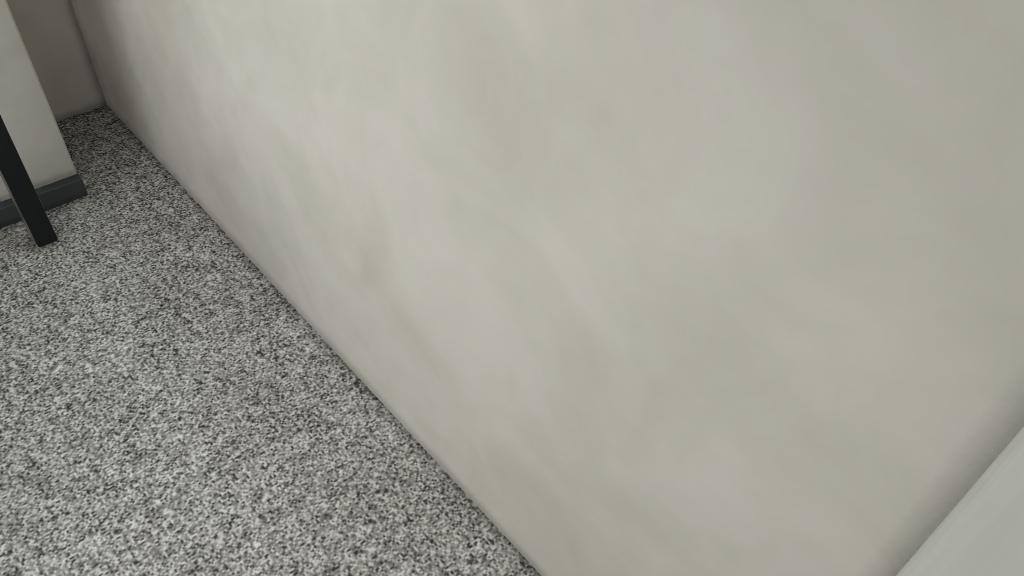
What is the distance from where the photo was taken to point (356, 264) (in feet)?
6.990

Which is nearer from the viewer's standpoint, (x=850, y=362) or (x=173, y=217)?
(x=850, y=362)

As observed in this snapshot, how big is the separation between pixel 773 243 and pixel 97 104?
335.2cm

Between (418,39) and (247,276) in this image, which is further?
(247,276)

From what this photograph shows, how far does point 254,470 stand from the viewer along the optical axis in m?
2.301

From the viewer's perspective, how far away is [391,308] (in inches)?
81.99

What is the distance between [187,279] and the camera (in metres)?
2.816

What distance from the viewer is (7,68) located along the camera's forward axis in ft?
8.842

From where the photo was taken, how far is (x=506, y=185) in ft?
4.649

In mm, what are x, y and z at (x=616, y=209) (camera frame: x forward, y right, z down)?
(1218, 157, -118)

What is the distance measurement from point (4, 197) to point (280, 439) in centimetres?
149.7

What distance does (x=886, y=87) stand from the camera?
0.812 m

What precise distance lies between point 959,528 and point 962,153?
661 mm

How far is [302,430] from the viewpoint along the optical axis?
94.61 inches

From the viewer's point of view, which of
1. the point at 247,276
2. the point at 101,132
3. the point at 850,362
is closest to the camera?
the point at 850,362

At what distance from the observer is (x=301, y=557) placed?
6.975 feet

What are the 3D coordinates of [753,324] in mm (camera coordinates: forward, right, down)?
(1106, 330, 50)

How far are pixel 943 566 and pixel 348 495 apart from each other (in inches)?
88.13

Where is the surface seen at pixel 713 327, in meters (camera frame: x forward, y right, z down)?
(1.171, 0.291, 0.057)

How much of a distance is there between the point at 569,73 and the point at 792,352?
49.6 cm

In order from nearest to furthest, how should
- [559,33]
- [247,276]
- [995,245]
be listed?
[995,245] < [559,33] < [247,276]

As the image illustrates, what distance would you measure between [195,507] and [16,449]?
0.574 meters

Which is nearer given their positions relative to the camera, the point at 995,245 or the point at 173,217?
the point at 995,245
